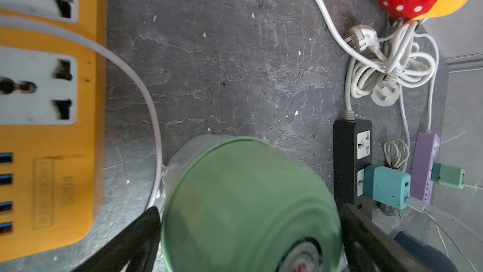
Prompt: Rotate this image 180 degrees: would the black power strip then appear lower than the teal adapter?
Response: yes

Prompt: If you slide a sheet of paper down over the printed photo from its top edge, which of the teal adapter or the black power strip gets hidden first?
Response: the black power strip

